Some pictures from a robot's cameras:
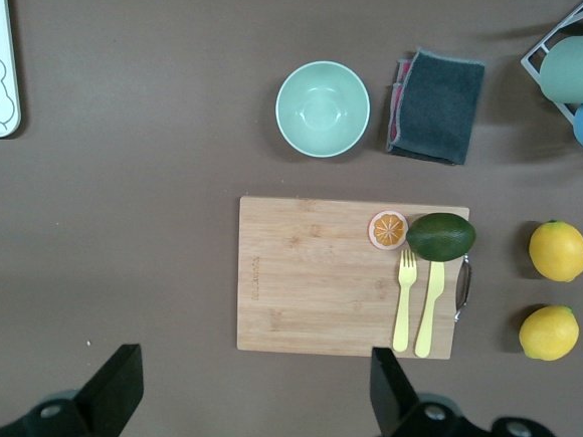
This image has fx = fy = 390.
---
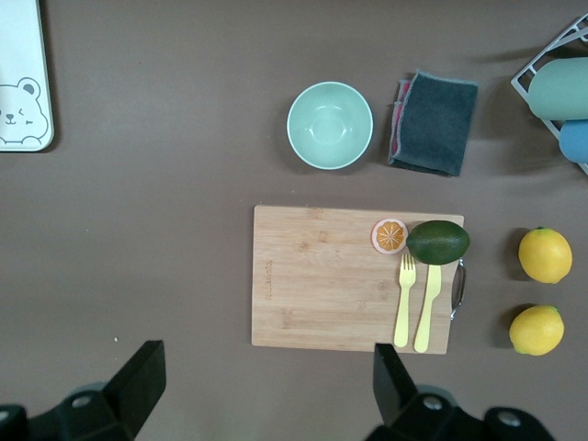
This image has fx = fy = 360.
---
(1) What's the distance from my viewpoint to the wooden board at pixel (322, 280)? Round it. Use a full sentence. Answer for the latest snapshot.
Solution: Looking through the camera, the wooden board at pixel (322, 280) is about 58 centimetres away.
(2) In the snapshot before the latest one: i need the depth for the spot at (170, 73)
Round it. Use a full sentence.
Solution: Along the camera's viewing axis, the spot at (170, 73) is 54 centimetres out.
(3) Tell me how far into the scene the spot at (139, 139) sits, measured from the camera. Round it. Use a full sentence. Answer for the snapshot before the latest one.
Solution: Relative to the camera, the spot at (139, 139) sits at a depth of 56 centimetres.
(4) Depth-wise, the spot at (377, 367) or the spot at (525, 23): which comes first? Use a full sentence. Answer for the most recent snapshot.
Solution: Of the spot at (377, 367) and the spot at (525, 23), the lower depth value goes to the spot at (377, 367).
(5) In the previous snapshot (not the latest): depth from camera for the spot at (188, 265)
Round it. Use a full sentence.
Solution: The spot at (188, 265) is at a depth of 59 centimetres.
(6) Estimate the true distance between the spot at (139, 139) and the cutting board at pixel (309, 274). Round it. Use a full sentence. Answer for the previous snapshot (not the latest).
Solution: Going straight from the spot at (139, 139) to the cutting board at pixel (309, 274) covers 32 centimetres.
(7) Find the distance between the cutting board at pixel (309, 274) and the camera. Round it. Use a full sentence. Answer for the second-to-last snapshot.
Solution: From where the picture was taken, the cutting board at pixel (309, 274) is about 58 centimetres away.
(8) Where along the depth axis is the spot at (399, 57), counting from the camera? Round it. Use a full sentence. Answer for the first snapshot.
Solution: Seen from the camera, the spot at (399, 57) lies at a depth of 54 centimetres.
